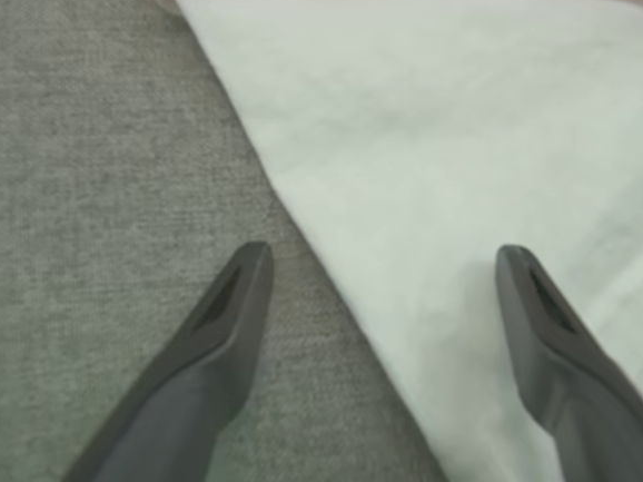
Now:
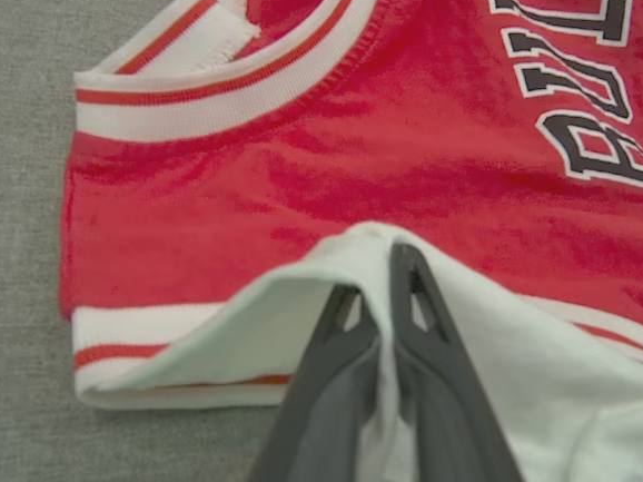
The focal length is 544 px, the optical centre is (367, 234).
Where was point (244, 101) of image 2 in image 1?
out of view
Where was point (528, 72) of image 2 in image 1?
out of view
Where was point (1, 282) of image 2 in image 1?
out of view
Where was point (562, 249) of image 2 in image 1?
out of view
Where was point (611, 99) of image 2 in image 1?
out of view
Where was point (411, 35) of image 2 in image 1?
out of view
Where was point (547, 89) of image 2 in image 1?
out of view
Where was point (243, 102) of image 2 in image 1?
out of view
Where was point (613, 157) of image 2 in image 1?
out of view
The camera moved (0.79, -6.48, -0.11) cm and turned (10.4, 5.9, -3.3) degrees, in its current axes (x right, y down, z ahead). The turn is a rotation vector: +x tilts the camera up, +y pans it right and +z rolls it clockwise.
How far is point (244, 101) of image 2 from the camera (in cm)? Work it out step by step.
In image 1: out of view, so can't triangulate
Estimated depth: about 15.9 cm
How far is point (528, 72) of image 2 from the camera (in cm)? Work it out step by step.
In image 1: out of view, so can't triangulate
Estimated depth: about 18.6 cm
